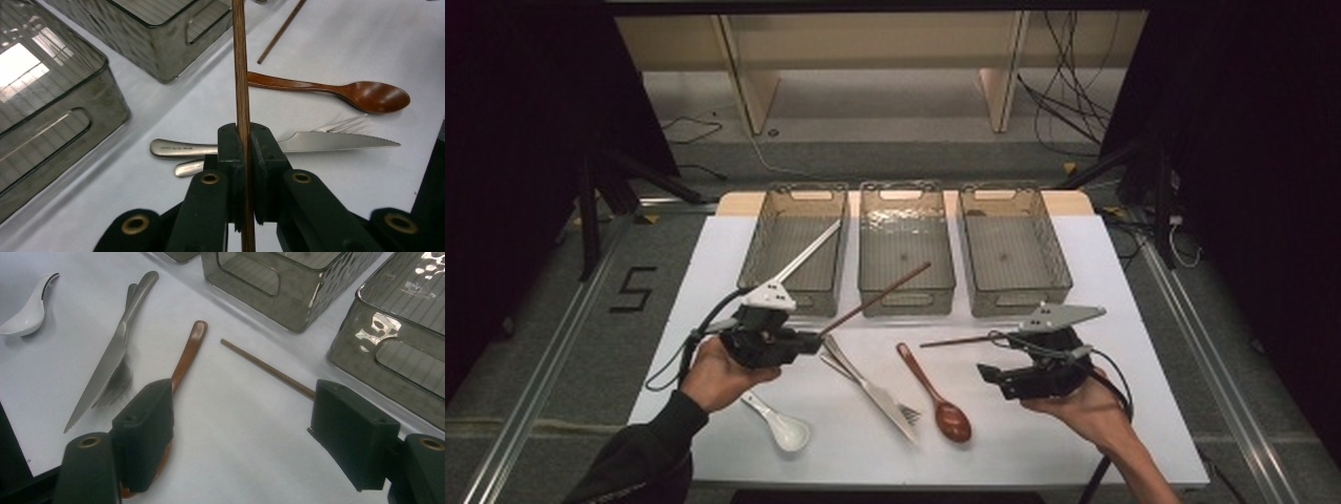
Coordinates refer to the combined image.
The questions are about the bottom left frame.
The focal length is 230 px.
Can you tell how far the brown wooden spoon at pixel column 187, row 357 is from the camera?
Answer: 23 cm.
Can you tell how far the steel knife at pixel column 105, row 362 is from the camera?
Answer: 22 cm.
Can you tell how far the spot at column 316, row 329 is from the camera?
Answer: 25 cm.
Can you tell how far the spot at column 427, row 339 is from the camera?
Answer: 15 cm.
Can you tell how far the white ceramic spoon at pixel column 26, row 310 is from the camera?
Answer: 28 cm.
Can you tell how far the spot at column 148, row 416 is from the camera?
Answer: 7 cm.
